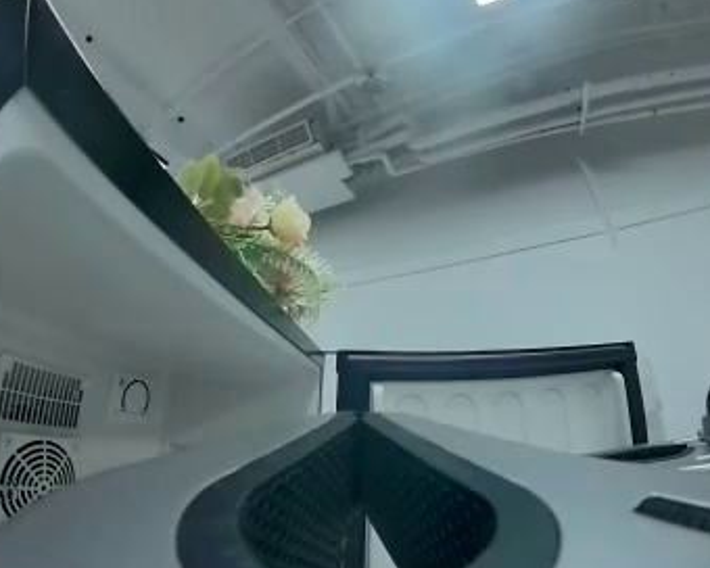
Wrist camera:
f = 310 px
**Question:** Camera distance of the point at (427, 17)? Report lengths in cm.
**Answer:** 167.2cm, roughly.

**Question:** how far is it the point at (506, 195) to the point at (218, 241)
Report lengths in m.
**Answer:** Close to 2.438m.

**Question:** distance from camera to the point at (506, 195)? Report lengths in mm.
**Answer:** Roughly 2160mm.

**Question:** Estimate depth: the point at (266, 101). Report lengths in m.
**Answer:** Estimated at 2.326m.

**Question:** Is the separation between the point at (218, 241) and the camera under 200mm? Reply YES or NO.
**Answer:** YES

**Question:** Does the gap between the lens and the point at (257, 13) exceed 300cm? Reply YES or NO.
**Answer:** NO

